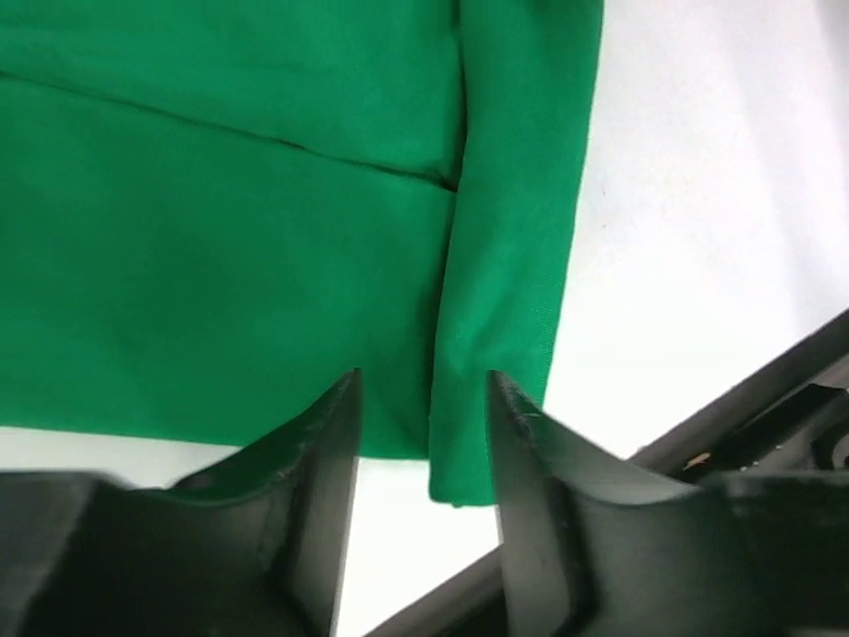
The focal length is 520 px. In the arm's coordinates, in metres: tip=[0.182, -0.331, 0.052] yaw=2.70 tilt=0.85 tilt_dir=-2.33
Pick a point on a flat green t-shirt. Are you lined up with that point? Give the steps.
Flat green t-shirt: pixel (239, 266)
Going straight down, the gripper lands at: (385, 362)
Offset right in the image ≈ -0.049 m
Offset up in the image ≈ 0.034 m
Image right, in the arm's axes = (cos(yaw), sin(yaw)) = (cos(2.70), sin(2.70)) = (-0.904, 0.427)
Image up, in the arm's axes = (-sin(yaw), cos(yaw)) = (-0.427, -0.904)
Move = offset right × image right + offset up × image up = -0.049 × (-0.904, 0.427) + 0.034 × (-0.427, -0.904) = (0.030, -0.052) m
Target = tip + move = (0.182, -0.331) + (0.030, -0.052) = (0.212, -0.383) m
Distance to move = √(0.030² + (-0.052)²) = 0.060 m
Lined up (within 0.02 m)? 0.060 ≥ 0.02, so no
